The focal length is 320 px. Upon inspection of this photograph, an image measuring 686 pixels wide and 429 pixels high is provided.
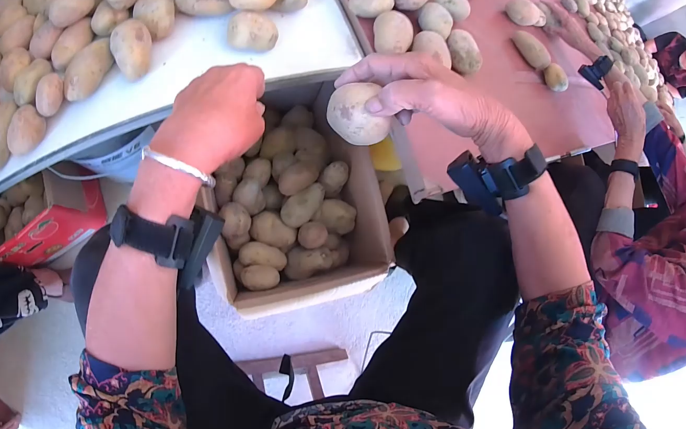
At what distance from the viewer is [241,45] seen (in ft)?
1.059

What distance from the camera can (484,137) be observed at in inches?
10.01

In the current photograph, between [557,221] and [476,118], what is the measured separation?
0.116 meters

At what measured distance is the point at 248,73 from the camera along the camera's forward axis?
0.232 m

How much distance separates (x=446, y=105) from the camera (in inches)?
9.16

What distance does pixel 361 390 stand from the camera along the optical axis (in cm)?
40.6

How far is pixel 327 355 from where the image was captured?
2.262 ft

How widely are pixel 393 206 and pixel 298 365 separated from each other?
1.416 feet

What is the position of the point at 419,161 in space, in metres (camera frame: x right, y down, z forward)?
(0.092, -0.064, 0.375)

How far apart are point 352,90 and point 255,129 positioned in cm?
9.4

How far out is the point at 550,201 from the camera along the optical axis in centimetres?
24.1

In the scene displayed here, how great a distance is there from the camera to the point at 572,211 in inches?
17.40

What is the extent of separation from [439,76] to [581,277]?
0.223 m

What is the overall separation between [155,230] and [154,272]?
0.096 feet

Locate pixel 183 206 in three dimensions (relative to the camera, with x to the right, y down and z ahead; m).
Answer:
(-0.105, -0.007, 0.194)

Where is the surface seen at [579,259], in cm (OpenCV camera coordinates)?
(22.5, 3.8, 24.0)

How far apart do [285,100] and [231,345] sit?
573mm

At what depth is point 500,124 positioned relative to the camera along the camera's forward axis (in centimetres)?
23.8
